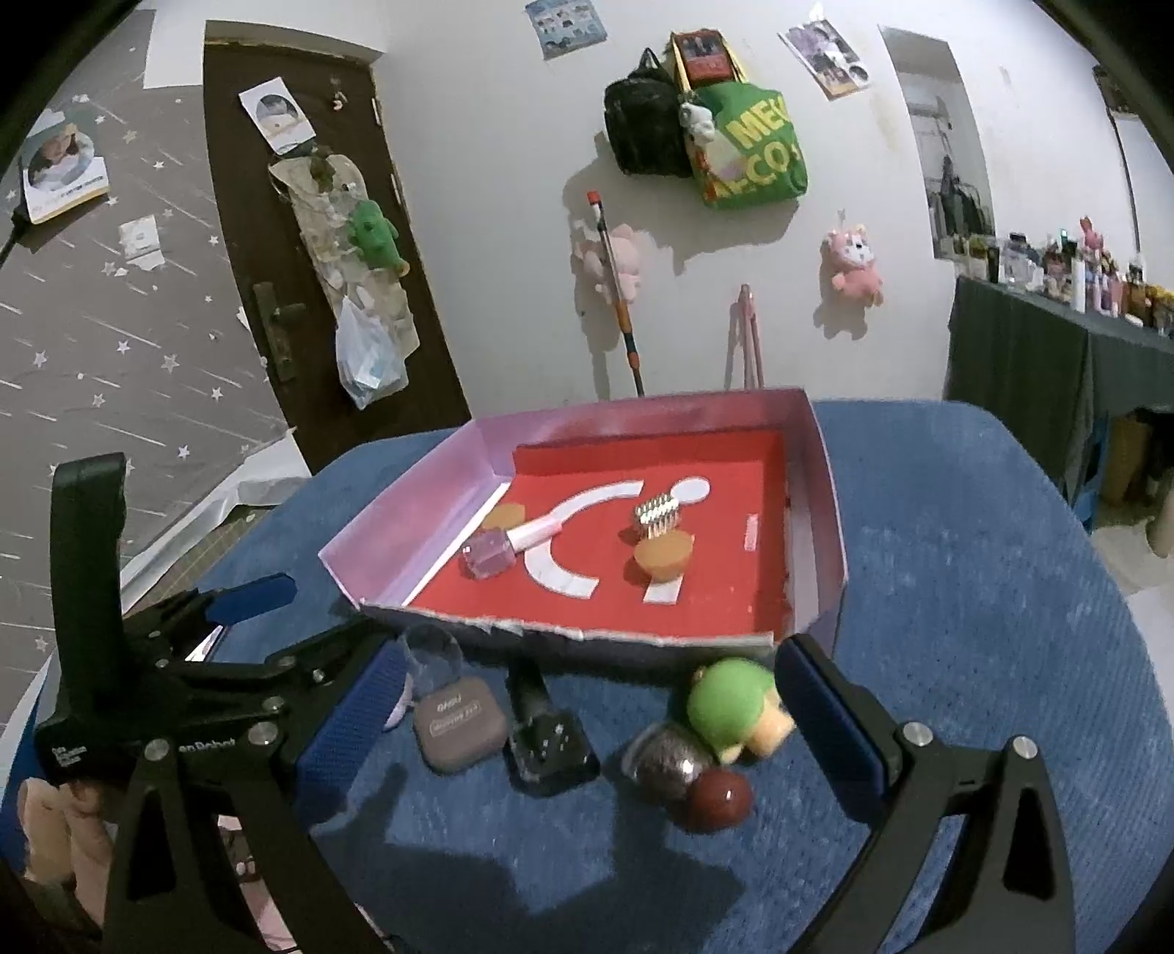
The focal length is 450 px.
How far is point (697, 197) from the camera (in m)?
1.092
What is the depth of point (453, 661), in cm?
25.4
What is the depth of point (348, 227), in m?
0.977
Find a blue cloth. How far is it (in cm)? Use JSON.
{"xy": [968, 505], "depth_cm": 25.0}
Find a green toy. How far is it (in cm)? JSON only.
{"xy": [735, 707], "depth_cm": 16.2}
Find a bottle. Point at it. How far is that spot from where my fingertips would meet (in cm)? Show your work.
Where the fingertips would meet: at (591, 633), depth: about 12.9 cm
Bottle: at (491, 551), depth: about 32.4 cm
Forward = object depth - fingertip depth = 32.4 - 12.9 = 19.5 cm
Right of the fingertips: about -7.2 cm
Down from the fingertips: about -0.6 cm
Distance = sqrt(forward^2 + right^2 + down^2) = sqrt(19.5^2 + (-7.2)^2 + (-0.6)^2) = 20.8 cm
